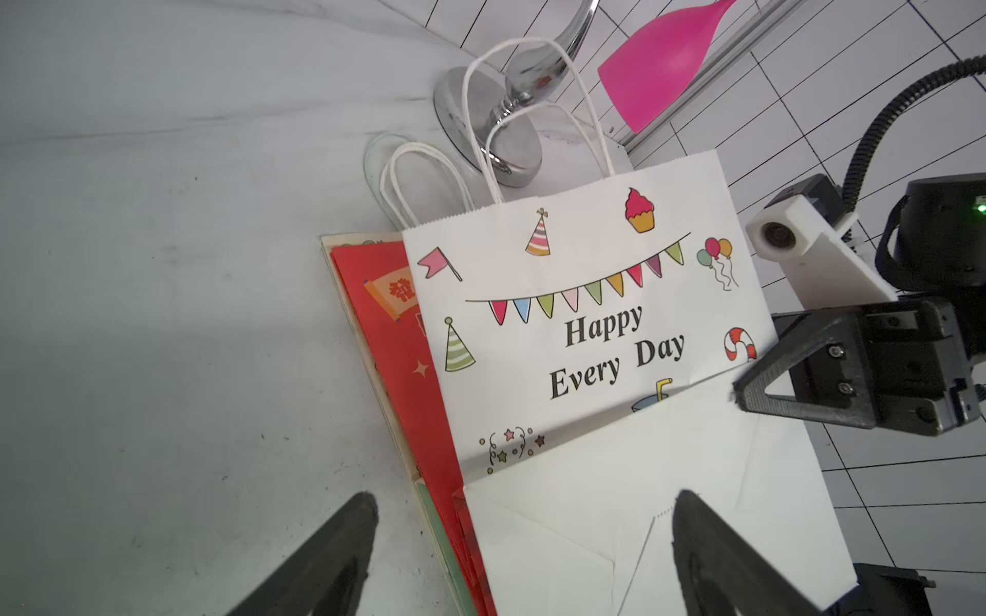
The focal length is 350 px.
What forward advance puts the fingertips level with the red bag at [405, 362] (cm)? 12.9 cm
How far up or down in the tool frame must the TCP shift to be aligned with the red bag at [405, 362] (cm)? down by 4.6 cm
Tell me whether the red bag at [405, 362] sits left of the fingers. yes
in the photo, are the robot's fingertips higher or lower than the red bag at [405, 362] lower
